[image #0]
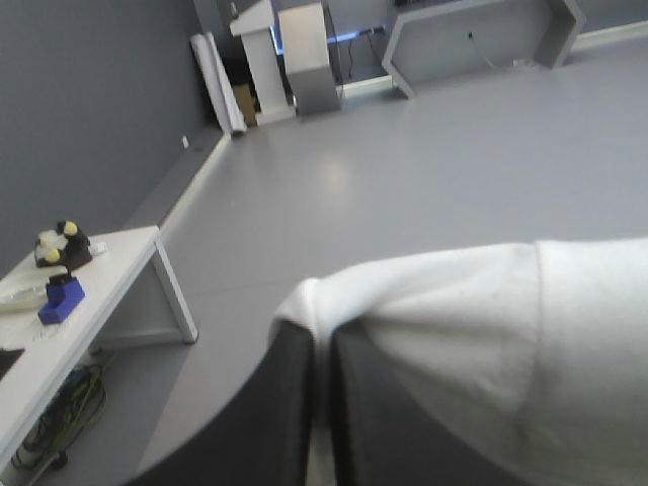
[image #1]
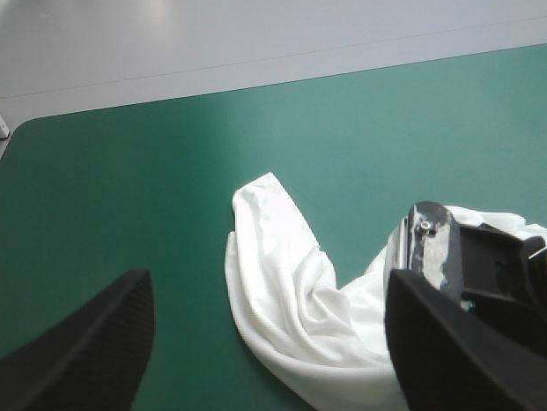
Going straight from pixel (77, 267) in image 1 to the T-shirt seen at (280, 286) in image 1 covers 0.2 meters.
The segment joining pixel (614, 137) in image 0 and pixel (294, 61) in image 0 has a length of 3.2 meters.
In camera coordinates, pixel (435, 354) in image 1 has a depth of 0.1 meters.
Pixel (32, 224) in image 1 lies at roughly 0.5 meters from the camera.
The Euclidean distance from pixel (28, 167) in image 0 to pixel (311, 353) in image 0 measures 3.3 meters.
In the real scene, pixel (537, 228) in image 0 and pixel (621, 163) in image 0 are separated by 0.8 meters, point to point.
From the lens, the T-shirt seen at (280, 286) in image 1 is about 0.4 meters away.
